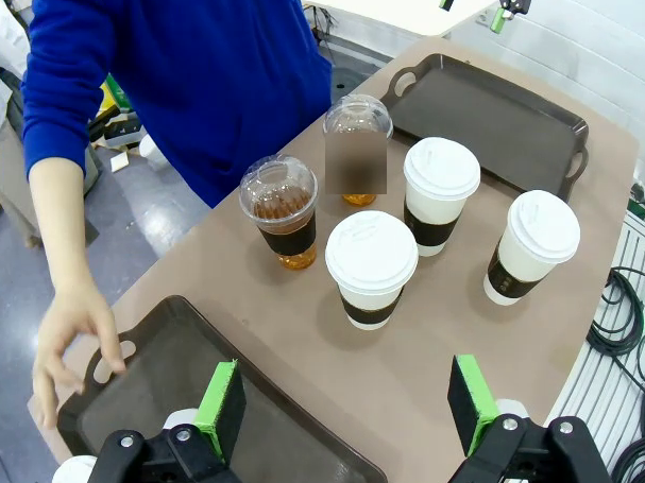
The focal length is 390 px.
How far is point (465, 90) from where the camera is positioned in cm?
73.7

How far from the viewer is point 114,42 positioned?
0.440 metres

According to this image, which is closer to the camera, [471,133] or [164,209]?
[471,133]

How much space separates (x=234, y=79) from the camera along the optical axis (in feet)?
1.854

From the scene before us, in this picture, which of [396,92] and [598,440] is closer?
[598,440]

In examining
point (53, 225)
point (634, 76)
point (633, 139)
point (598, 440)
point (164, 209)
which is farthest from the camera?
point (164, 209)

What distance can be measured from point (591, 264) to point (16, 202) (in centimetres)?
200.0

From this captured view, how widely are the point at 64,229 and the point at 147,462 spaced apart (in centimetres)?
40.6

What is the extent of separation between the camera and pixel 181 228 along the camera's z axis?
5.542ft

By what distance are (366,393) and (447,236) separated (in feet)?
0.777

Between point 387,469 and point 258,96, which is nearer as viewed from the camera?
point 387,469

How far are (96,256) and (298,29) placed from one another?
155.1 cm

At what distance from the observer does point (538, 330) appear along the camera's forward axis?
1.534 feet

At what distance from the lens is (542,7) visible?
1186 mm

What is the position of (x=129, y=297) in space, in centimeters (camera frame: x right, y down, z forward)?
(-30.4, 8.7, 54.9)

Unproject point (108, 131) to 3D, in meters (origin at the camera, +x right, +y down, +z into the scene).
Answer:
(-1.324, -0.690, 2.075)

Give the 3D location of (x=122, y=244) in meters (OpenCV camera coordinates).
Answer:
(-0.953, 0.012, 1.673)

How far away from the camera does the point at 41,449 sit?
3.846 feet

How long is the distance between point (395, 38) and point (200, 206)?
145.4cm

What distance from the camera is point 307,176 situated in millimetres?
425

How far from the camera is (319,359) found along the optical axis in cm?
48.0

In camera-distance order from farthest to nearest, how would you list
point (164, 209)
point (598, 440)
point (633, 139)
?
point (164, 209)
point (633, 139)
point (598, 440)

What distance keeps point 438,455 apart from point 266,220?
0.347 metres
